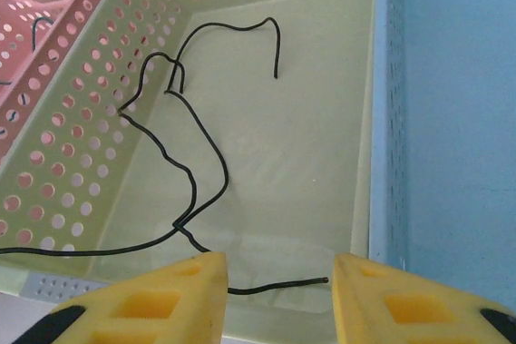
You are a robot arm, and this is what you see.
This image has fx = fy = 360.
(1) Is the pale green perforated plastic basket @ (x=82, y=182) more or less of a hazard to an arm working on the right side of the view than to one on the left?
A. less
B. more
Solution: A
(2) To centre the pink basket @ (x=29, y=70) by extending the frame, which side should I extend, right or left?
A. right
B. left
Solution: B
